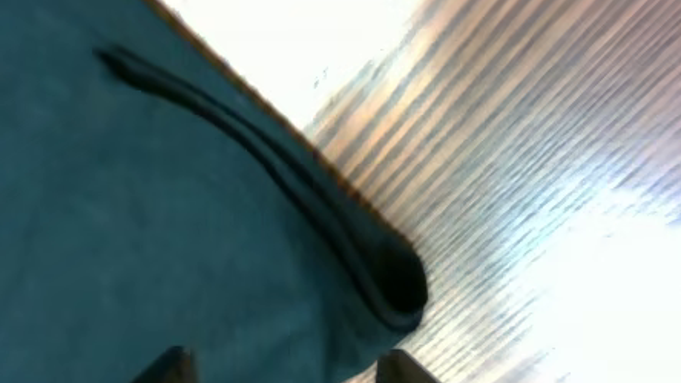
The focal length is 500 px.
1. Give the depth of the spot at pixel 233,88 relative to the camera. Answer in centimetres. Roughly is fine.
The depth is 14 centimetres.
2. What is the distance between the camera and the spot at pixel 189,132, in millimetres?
Somewhere near 150 millimetres.
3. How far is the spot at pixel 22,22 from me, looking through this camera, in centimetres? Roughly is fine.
Depth: 14 centimetres.
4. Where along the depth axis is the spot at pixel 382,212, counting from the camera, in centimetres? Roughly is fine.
That's 15 centimetres.
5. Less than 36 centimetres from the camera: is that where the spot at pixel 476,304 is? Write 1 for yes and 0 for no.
1
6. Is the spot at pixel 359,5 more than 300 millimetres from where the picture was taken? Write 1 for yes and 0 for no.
0
